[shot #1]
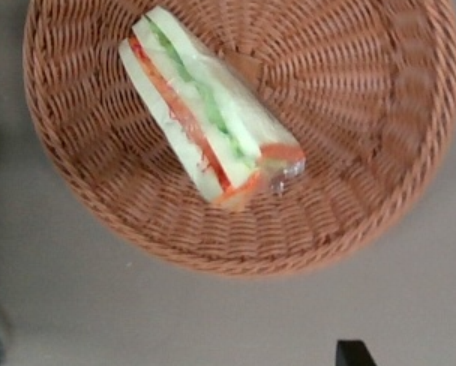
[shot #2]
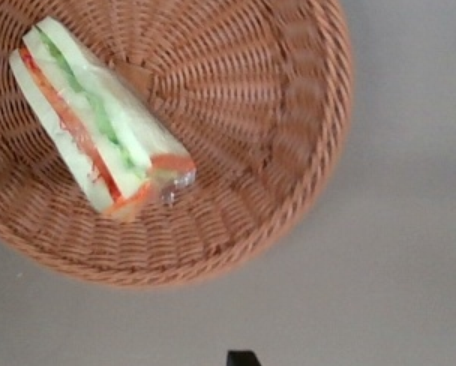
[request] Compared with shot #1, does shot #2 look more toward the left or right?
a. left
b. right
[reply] b
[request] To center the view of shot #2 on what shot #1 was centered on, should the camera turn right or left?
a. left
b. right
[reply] a
